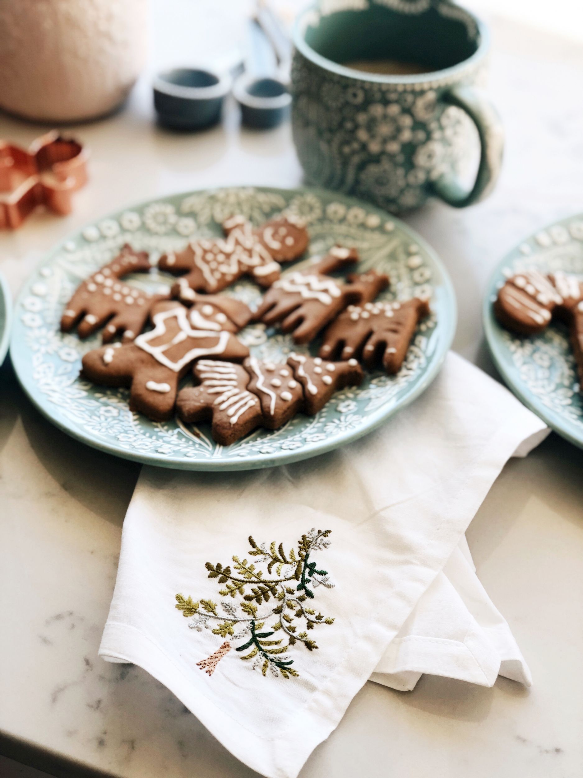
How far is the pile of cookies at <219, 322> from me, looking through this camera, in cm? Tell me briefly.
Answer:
From the viewpoint of this photo, the pile of cookies at <219, 322> is 52.6cm away.
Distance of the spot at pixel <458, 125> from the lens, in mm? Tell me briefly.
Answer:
From where the picture was taken, the spot at pixel <458, 125> is about 562mm away.
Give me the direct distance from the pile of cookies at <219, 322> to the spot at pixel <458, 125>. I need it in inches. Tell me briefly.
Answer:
Straight-line distance, the pile of cookies at <219, 322> to the spot at pixel <458, 125>: 6.5in.
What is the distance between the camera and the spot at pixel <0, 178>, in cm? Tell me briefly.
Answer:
The z-distance from the camera to the spot at pixel <0, 178> is 61.3cm.
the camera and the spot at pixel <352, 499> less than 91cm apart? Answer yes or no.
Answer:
Yes
